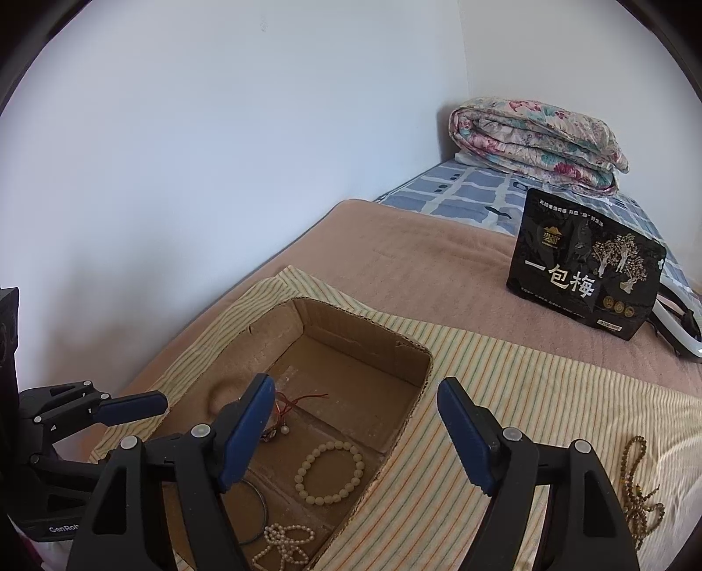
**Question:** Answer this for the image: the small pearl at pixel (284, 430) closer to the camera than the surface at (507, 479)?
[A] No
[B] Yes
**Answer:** A

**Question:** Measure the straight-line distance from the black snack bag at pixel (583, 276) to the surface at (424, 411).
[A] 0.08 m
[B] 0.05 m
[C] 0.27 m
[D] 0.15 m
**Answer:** C

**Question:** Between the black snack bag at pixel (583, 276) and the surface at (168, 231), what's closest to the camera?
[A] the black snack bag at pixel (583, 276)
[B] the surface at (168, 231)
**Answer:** A

